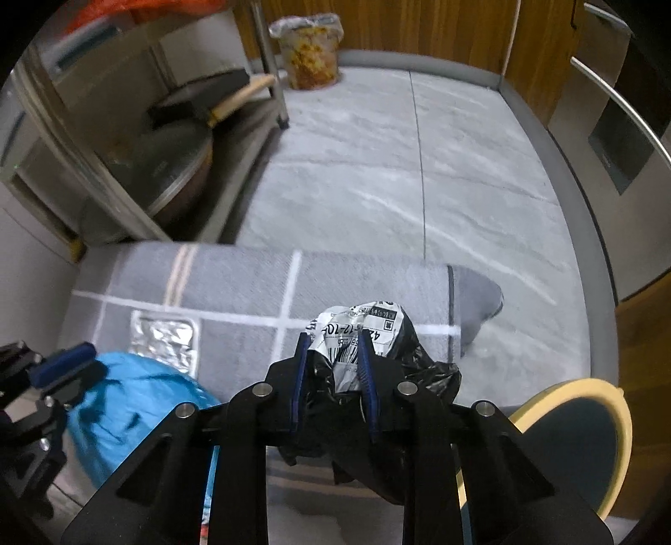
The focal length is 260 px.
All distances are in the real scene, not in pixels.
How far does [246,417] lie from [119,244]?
34.7cm

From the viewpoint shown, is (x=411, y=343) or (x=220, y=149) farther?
(x=220, y=149)

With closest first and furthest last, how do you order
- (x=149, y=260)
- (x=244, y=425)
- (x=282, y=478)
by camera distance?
1. (x=244, y=425)
2. (x=282, y=478)
3. (x=149, y=260)

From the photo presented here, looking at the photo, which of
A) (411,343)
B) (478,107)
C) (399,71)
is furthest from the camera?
(399,71)

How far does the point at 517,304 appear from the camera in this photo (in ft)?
1.383

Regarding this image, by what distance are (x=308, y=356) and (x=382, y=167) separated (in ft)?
1.924

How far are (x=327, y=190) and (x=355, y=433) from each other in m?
0.540

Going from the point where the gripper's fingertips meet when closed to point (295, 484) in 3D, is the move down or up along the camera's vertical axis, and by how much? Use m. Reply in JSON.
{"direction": "down", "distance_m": 0.122}

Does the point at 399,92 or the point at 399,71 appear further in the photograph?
the point at 399,71

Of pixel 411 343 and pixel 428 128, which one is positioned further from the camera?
pixel 428 128

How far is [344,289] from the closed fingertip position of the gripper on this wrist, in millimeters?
86

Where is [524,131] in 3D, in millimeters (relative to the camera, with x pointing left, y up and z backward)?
(-713, 554, -668)

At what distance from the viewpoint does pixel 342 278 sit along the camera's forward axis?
21.5 cm

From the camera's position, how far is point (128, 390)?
0.347ft

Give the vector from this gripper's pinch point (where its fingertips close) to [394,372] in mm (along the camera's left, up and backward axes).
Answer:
(-20, 1, 40)

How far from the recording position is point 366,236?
0.506 metres

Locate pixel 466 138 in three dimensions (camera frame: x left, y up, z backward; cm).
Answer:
(-39.8, 42.6, -63.6)

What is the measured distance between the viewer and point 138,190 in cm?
29.9

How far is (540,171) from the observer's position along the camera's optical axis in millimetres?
575

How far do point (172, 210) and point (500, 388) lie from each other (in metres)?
0.616

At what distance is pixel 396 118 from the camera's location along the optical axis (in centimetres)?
68.4

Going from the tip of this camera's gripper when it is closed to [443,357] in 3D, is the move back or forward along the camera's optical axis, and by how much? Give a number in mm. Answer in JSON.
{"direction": "forward", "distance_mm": 51}

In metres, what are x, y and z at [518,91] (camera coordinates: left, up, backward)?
(-0.725, 0.739, -0.626)

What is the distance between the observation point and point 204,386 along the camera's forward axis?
0.612 feet

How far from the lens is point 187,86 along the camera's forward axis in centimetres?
50.7

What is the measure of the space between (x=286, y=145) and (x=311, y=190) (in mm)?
208

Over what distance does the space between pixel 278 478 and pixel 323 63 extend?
42.62 inches
